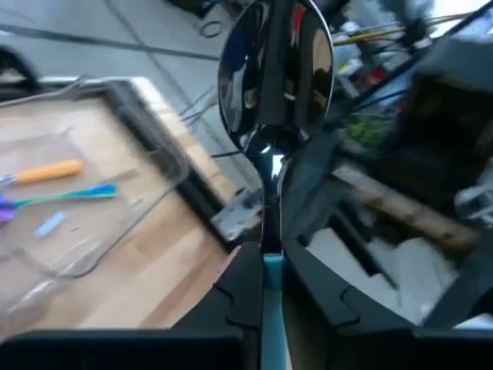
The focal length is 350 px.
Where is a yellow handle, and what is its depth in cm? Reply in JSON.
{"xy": [67, 169], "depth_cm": 43.4}
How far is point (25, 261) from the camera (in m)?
0.335
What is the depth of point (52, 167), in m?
0.418
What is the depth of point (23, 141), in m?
0.416
